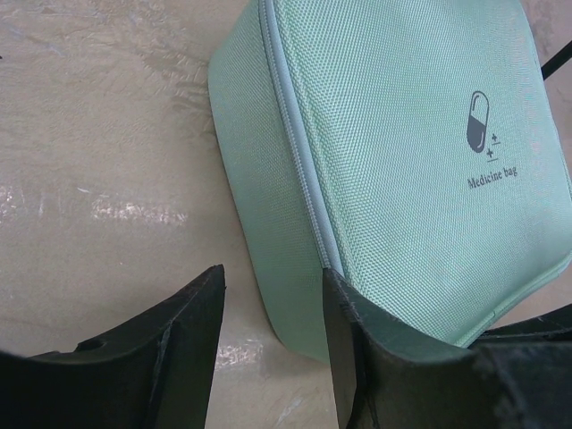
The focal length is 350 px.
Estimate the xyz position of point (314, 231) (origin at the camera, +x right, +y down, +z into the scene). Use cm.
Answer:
(1.0, 0.6, 15.2)

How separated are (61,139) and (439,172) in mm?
198

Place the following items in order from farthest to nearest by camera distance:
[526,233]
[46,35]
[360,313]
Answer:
[526,233]
[46,35]
[360,313]

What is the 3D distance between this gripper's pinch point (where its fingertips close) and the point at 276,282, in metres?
0.051

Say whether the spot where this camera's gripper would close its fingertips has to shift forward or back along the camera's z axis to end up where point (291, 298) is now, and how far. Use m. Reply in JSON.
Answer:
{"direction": "forward", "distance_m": 0.043}

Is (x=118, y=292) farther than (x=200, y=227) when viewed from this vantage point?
No

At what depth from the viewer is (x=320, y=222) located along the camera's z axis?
149mm

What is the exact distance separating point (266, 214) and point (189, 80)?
4.08 inches

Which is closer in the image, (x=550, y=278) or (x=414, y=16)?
(x=414, y=16)

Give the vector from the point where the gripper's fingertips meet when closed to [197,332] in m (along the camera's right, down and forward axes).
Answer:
(-0.019, 0.009, -0.048)

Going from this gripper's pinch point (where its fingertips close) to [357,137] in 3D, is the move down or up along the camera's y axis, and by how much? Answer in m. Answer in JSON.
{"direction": "up", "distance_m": 0.061}

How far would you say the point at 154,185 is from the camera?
199mm

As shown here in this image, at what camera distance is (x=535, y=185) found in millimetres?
239

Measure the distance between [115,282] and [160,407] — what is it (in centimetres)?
13.1

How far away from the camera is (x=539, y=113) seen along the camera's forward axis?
0.832 feet

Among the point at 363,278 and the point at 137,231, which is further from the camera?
the point at 137,231

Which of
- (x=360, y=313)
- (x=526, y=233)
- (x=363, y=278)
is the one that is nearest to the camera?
(x=360, y=313)

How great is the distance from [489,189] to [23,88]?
259 millimetres

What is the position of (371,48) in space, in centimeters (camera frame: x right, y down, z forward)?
(3.9, -8.2, 16.9)

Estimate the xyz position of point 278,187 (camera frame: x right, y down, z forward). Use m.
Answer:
(-0.006, -0.014, 0.167)

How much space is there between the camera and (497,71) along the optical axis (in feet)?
0.752

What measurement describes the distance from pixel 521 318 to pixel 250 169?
38.6 cm

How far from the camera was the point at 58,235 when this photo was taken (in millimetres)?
172

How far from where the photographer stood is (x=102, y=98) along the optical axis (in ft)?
0.620

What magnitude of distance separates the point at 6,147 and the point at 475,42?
0.888ft

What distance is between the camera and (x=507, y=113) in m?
0.229

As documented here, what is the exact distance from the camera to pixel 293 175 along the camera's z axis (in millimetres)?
156
